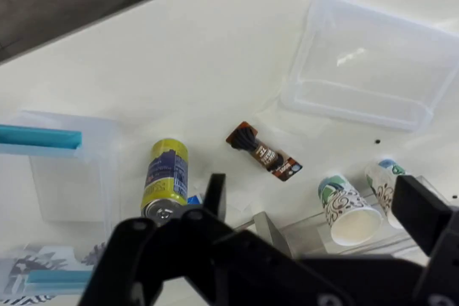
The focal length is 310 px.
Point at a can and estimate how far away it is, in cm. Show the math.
Pixel: (165, 188)
Endpoints: (146, 175), (187, 182)
Apparent size = sqrt((187 - 146)^2 + (182 - 175)^2) = 42 px
Real size ≈ 5.5 cm
Distance = focal length * real size / apparent size = 310 * 5.5 / 42 = 40.6 cm
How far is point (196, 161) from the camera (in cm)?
52.3
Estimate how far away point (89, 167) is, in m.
0.50
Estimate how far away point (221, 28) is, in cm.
41.2
